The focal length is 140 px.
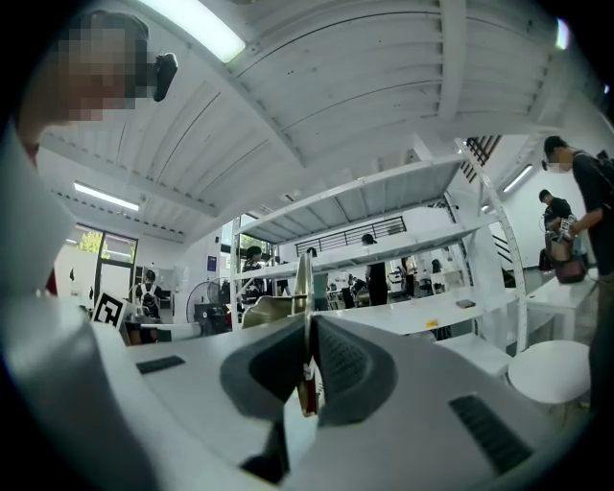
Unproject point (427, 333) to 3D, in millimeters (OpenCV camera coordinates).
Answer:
(1064, 835, 995)

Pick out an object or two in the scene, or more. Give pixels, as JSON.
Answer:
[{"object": "blade", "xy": [301, 279]}]

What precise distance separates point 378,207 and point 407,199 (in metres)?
0.267

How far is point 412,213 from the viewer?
524.6cm

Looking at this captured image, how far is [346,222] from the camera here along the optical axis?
143.5 cm

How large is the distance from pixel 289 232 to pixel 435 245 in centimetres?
140.0

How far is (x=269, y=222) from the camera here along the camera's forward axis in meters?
1.230

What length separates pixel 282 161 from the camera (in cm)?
182.3

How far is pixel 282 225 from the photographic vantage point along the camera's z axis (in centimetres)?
135.0

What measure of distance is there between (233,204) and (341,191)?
2137mm

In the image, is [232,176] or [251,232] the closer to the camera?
[251,232]

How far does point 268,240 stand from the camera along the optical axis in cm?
165.7

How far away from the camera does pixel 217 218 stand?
2535 mm

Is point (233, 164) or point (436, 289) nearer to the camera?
point (233, 164)

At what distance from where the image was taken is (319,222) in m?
1.406

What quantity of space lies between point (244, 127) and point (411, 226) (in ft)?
21.791

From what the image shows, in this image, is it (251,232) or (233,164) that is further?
(233,164)

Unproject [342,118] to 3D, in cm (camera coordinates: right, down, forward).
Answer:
(34.0, -140.0, 129.7)
